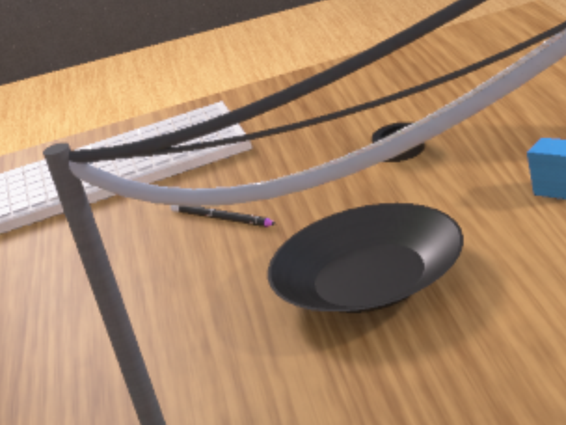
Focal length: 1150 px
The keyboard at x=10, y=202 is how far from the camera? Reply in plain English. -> That's 1.210m.
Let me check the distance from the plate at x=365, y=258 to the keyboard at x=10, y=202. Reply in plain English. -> Roughly 0.438m.
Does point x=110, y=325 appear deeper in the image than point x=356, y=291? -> No.
